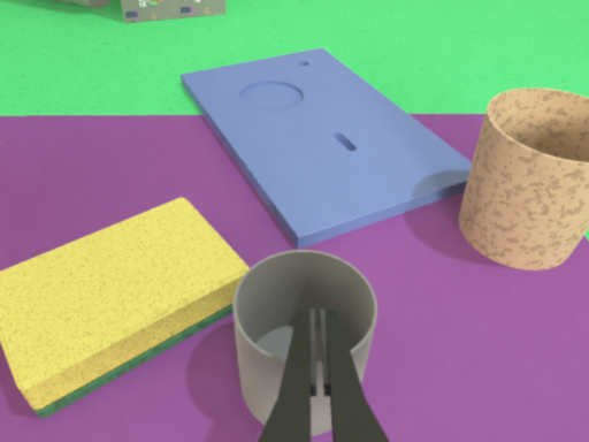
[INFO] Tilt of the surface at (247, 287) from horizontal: 89 degrees
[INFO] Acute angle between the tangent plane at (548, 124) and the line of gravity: 2 degrees
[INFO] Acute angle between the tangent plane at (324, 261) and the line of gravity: 1 degree
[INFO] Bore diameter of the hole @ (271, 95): 5 cm
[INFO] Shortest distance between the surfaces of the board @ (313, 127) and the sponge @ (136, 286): 4 cm
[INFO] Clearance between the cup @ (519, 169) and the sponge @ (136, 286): 12 cm
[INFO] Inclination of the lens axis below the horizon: 42 degrees
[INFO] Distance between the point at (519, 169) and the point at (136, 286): 18 cm
